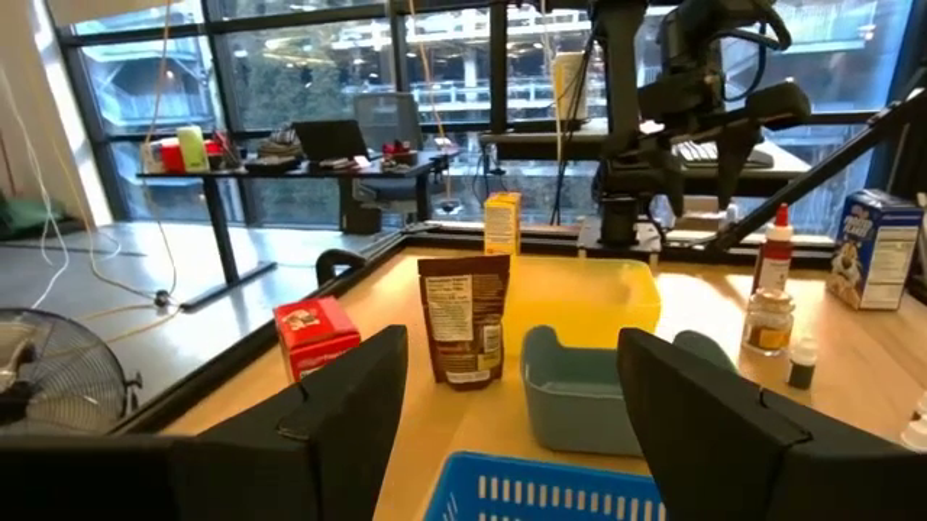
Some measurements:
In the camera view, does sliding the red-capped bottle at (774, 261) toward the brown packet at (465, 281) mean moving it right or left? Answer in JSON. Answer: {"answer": "left"}
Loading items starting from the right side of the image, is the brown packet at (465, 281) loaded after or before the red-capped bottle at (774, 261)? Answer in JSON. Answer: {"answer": "after"}
